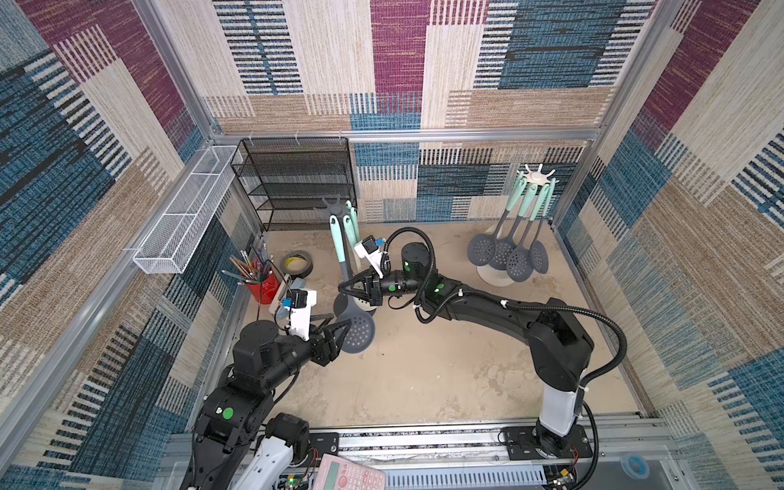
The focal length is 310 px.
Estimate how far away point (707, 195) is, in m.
0.648
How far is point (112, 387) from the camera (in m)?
0.619
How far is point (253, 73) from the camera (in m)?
0.818
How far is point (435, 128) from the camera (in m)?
0.957
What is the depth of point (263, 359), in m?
0.477
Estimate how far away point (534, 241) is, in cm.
90.1
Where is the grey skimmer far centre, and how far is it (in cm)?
(481, 248), 97.3 cm
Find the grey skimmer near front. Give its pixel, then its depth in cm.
(538, 255), 95.5 cm
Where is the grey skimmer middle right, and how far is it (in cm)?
(503, 246), 95.7 cm
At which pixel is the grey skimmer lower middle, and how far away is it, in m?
(520, 263), 0.935 m
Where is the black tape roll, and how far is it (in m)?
(296, 263), 1.114 m
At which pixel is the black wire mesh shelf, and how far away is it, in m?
(288, 180), 1.102 m
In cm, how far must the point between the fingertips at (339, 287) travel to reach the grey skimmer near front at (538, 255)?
62.3
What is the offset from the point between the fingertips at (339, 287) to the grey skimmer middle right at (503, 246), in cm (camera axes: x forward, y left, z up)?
23.6, -46.5, 10.2
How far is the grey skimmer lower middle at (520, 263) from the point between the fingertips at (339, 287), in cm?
55.4
